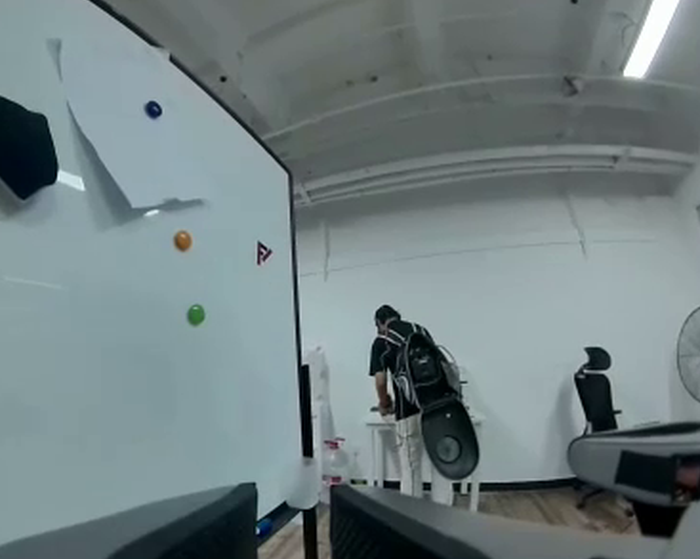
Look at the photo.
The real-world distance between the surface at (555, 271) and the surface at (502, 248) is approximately 0.54 m.
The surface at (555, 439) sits 2.08 m from the camera.
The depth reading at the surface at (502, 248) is 2.71 m.
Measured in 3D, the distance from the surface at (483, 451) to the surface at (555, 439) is 0.67 m.
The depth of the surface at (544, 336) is 2.37 m.
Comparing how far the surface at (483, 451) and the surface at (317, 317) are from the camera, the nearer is the surface at (483, 451).
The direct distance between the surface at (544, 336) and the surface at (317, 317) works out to 2.15 m.
